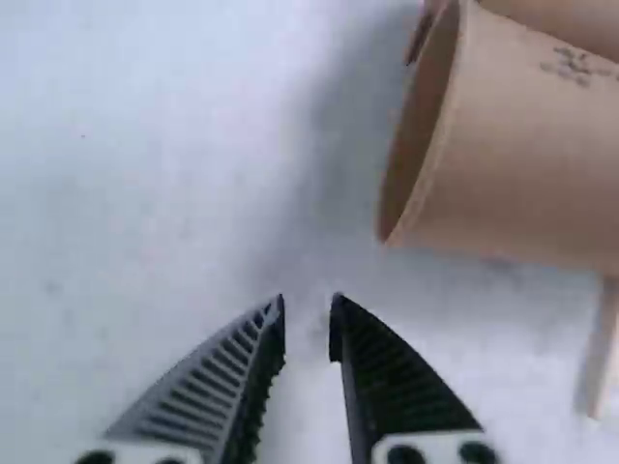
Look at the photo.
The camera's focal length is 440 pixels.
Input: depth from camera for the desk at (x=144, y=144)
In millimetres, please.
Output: 152
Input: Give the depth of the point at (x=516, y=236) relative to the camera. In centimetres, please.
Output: 10.3
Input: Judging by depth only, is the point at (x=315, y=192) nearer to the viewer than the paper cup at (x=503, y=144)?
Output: No.
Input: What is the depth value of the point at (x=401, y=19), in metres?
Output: 0.166
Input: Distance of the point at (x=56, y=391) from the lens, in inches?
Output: 5.2
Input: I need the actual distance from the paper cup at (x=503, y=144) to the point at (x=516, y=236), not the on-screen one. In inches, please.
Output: 0.9
